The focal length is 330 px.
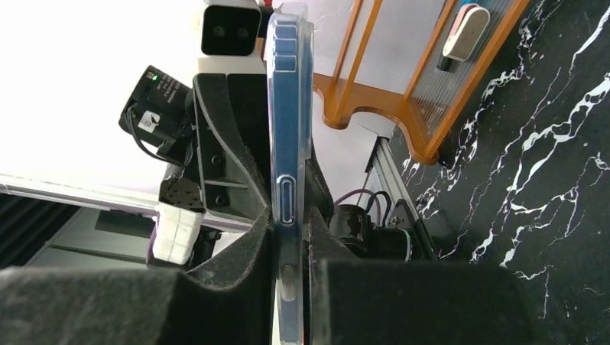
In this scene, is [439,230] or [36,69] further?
[36,69]

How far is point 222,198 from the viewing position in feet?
0.74

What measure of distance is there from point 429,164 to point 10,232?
3.34 metres

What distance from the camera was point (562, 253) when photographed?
0.26 metres

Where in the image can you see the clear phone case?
(287, 125)

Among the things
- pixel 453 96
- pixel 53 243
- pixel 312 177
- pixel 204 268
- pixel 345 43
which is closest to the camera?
pixel 204 268

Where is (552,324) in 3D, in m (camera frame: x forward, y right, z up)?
(0.254, 0.194, -0.119)

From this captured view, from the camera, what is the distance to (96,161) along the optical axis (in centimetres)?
76.8

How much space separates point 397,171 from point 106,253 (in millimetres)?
3169

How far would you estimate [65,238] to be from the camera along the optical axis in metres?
3.02

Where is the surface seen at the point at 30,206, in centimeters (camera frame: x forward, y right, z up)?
(276.1, -229.4, -28.1)

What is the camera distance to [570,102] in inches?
10.94

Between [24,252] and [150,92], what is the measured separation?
11.115 feet

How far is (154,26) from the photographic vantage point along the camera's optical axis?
624 mm

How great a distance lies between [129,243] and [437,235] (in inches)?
128.69

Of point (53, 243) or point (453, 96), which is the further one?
point (53, 243)

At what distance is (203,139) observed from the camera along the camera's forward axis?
0.22 m

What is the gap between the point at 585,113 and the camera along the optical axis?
26.2cm
